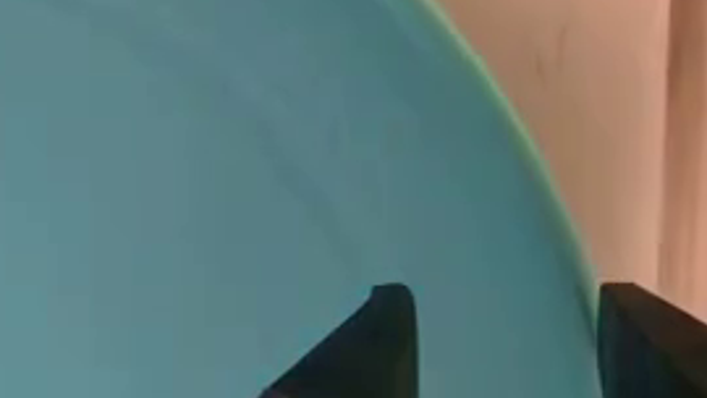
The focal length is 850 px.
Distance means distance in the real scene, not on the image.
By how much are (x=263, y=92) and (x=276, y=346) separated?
43 millimetres

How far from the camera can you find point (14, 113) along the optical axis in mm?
145

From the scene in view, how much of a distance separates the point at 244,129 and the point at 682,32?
0.242 feet

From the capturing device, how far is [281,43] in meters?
0.13

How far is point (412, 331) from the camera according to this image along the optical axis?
0.09 meters

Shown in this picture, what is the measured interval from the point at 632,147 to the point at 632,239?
0.056ft

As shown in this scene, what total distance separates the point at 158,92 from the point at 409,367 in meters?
0.07

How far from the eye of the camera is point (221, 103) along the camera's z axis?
0.451 ft

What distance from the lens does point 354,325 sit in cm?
8.9

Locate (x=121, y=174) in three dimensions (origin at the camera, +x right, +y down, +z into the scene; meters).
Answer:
(-0.038, -0.004, 0.144)

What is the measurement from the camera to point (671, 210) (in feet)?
0.48

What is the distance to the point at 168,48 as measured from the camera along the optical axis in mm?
137

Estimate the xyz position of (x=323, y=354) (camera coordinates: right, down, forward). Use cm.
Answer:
(-0.3, 1.5, 8.2)

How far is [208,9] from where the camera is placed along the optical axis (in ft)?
0.44

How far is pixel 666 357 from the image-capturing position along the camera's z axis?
7.9cm

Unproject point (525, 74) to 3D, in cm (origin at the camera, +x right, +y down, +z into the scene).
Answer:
(3.0, -2.2, 14.5)

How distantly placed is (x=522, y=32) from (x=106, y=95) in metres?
0.07
